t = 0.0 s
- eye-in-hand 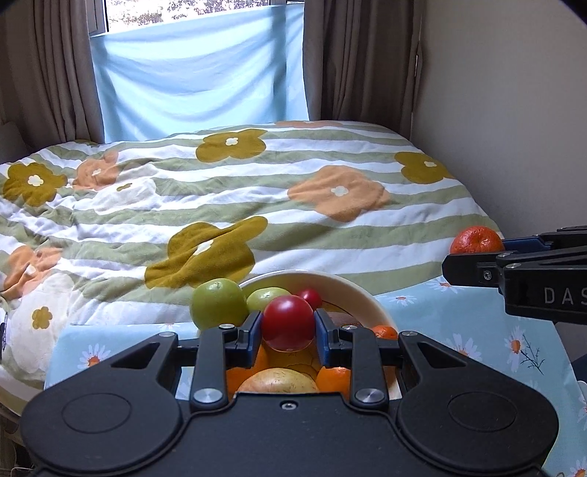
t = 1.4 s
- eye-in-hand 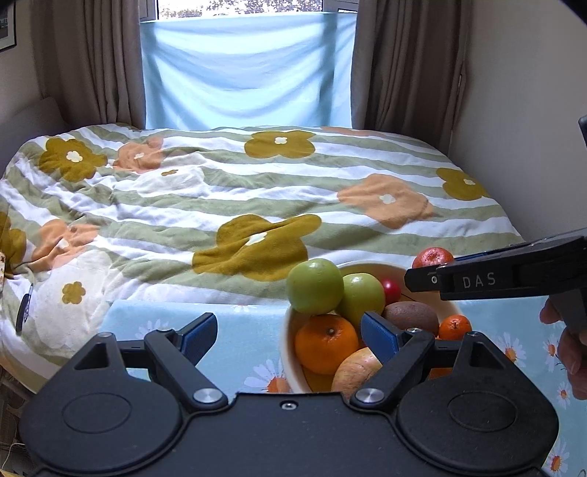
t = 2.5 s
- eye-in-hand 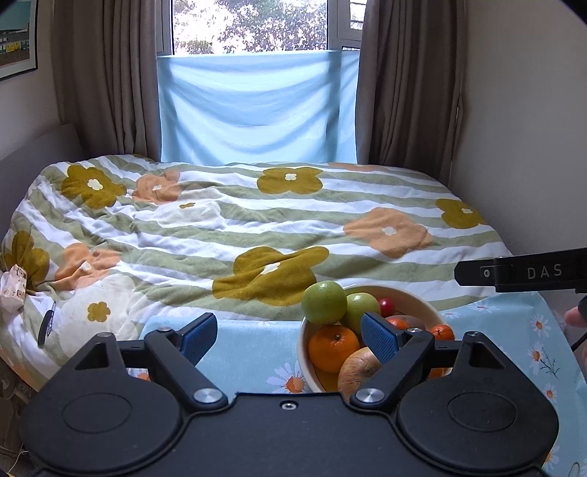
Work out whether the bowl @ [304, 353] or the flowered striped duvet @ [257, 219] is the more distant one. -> In this photo, of the bowl @ [304, 353] and the flowered striped duvet @ [257, 219], the more distant one is the flowered striped duvet.
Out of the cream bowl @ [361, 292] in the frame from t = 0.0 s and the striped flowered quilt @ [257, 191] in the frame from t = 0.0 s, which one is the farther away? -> Looking at the cream bowl @ [361, 292] in the frame from t = 0.0 s and the striped flowered quilt @ [257, 191] in the frame from t = 0.0 s, the one further back is the striped flowered quilt.
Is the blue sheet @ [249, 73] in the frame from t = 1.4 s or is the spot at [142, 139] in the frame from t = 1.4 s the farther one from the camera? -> As for the blue sheet @ [249, 73] in the frame from t = 1.4 s and the spot at [142, 139] in the frame from t = 1.4 s, the farther away is the blue sheet @ [249, 73] in the frame from t = 1.4 s.
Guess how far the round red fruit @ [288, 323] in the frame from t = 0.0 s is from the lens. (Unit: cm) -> The z-distance from the camera to the round red fruit @ [288, 323] in the frame from t = 0.0 s is 13.6 cm.
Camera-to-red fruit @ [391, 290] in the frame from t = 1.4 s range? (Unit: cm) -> The camera is separated from the red fruit @ [391, 290] in the frame from t = 1.4 s by 28.3 cm.
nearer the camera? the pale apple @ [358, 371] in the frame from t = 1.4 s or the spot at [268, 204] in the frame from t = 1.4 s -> From the camera's viewpoint, the closer of the pale apple @ [358, 371] in the frame from t = 1.4 s and the spot at [268, 204] in the frame from t = 1.4 s is the pale apple @ [358, 371] in the frame from t = 1.4 s.
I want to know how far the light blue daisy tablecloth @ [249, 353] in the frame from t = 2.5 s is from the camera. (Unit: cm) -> The distance from the camera to the light blue daisy tablecloth @ [249, 353] in the frame from t = 2.5 s is 32.3 cm.
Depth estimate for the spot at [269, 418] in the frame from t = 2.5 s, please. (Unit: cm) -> The z-distance from the camera to the spot at [269, 418] in the frame from t = 2.5 s is 5.3 cm.
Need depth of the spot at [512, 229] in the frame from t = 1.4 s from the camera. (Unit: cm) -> The depth of the spot at [512, 229] in the frame from t = 1.4 s is 66.1 cm.
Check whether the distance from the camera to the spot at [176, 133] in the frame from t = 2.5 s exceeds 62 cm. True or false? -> True
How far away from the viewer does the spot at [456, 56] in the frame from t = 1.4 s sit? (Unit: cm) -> From where the picture was taken, the spot at [456, 56] in the frame from t = 1.4 s is about 96.2 cm away.
